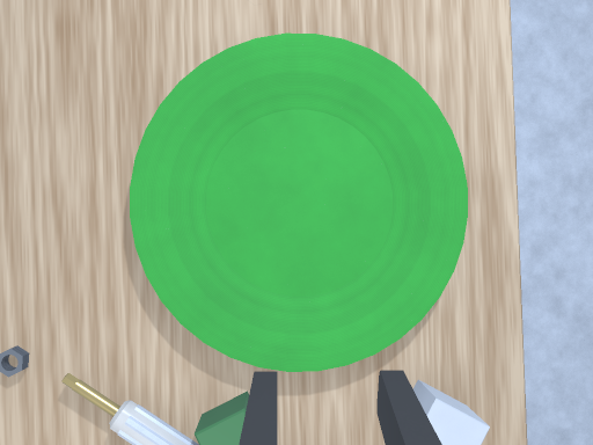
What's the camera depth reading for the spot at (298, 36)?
Around 14.8 inches

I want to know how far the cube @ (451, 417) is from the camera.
Around 13.8 inches

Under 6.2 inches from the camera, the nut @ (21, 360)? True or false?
False

